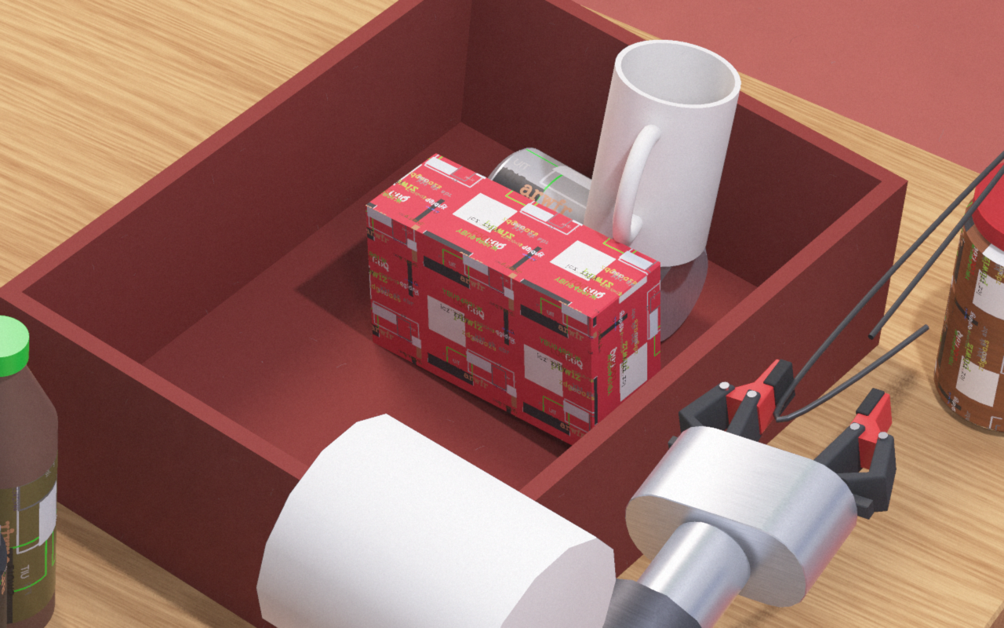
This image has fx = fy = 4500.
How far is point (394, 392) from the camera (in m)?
2.449
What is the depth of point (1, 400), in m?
2.195
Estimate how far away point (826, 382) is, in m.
2.474
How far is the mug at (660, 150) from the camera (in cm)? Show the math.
True span ≈ 11.5 cm
Endpoints: (639, 251), (684, 42)
Apparent span = √((684 − 639)² + (251 − 42)²) = 214 px
Depth = focal length × true span / apparent span = 4500 × 11.5 / 214 = 241.8 cm
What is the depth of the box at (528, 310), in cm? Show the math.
True span ≈ 17.4 cm
Endpoints: (367, 232), (656, 373)
Apparent span = √((656 − 367)² + (373 − 232)²) = 322 px
Depth = focal length × true span / apparent span = 4500 × 17.4 / 322 = 243.2 cm
